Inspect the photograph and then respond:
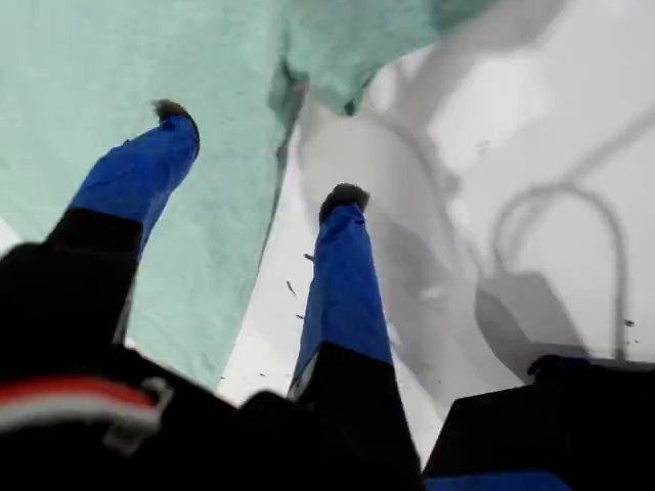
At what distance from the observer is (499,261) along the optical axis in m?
0.236

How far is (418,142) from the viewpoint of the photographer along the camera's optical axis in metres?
0.235

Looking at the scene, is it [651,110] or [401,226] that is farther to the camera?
[401,226]

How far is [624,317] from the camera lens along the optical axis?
0.213 m

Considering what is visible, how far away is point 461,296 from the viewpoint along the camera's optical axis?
0.822 feet

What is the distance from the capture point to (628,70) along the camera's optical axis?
186mm

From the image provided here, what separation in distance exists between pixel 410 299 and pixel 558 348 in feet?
0.236

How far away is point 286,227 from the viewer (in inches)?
11.36

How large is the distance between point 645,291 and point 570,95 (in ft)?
0.277

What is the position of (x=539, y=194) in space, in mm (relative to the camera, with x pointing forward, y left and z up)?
(214, -91, 22)

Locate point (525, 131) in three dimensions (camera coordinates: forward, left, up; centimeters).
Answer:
(21.0, -8.3, 4.7)

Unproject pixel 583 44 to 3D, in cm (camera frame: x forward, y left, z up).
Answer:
(19.1, -9.8, 7.6)

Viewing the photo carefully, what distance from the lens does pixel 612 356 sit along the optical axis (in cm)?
22.0

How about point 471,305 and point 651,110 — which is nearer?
point 651,110

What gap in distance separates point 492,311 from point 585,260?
49 mm

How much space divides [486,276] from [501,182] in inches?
1.85

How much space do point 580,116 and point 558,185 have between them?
0.028 m

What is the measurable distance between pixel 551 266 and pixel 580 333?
33mm

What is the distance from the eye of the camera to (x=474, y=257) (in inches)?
9.50

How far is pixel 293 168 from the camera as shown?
10.84 inches
